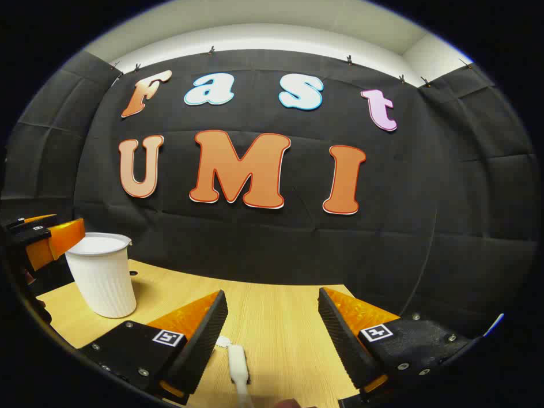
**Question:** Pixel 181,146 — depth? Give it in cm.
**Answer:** 64.1 centimeters

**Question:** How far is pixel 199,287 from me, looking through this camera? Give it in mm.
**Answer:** 608 millimeters

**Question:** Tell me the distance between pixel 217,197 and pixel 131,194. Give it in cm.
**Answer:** 41.9 centimeters

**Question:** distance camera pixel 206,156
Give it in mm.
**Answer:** 637 millimeters

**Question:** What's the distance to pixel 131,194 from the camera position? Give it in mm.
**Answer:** 638 millimeters

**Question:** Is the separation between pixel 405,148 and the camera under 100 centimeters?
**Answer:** yes

